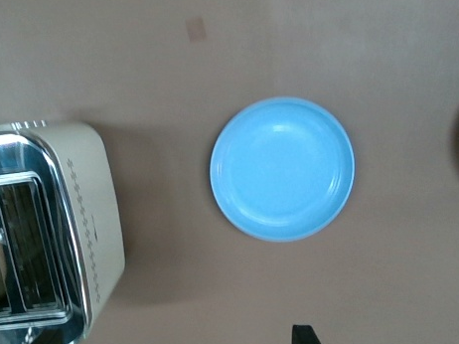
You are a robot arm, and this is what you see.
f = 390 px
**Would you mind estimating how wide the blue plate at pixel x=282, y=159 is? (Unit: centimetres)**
20.0

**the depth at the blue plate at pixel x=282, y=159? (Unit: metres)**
0.544

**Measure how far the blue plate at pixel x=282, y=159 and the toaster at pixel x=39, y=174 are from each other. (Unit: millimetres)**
320

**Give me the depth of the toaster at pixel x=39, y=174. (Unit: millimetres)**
380

